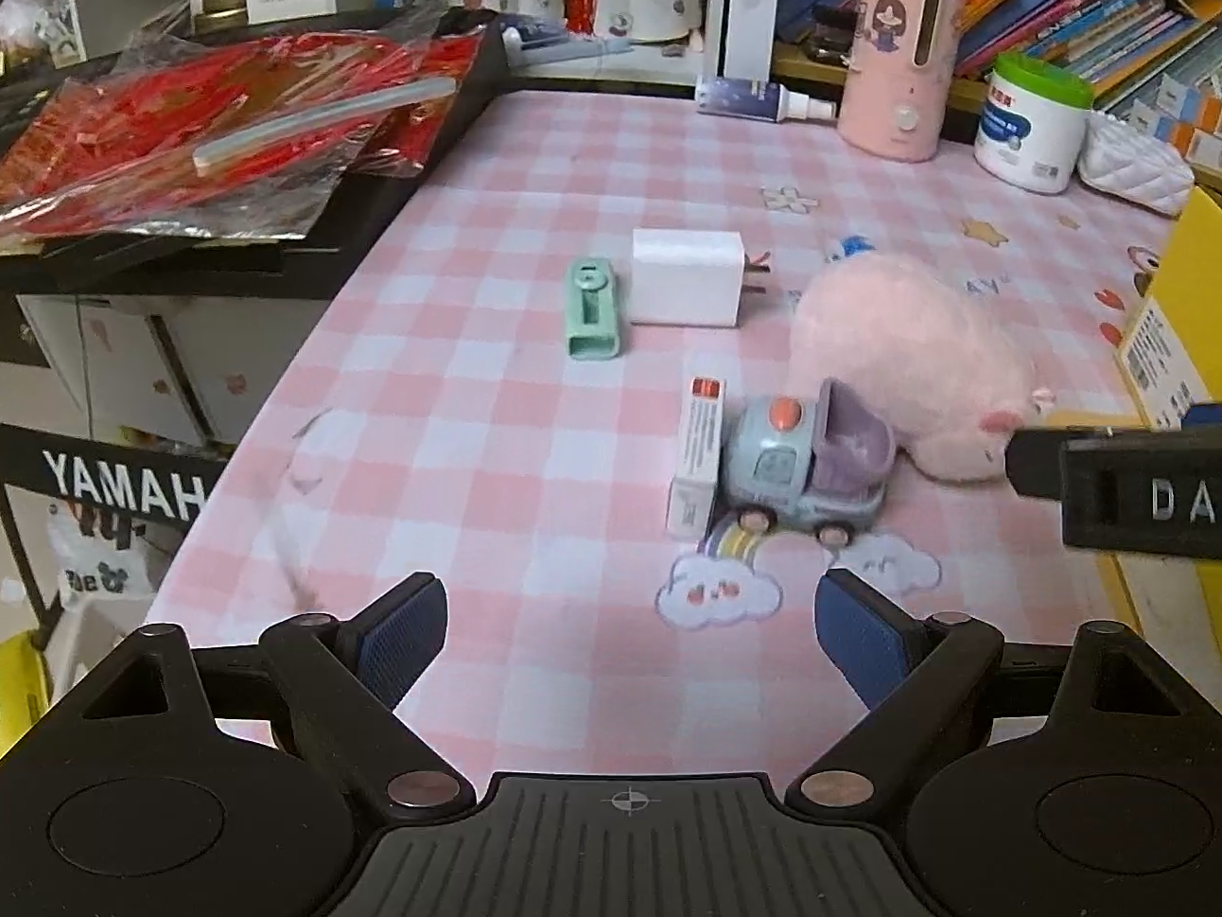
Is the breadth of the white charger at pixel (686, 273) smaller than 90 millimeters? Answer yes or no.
Yes.
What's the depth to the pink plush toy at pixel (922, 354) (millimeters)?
About 243 millimeters.
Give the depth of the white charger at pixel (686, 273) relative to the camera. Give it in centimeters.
About 32 centimeters.
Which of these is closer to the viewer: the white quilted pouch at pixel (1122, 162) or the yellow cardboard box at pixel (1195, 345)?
The yellow cardboard box.
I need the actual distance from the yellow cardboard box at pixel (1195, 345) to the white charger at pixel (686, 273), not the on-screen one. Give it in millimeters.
About 262 millimeters.
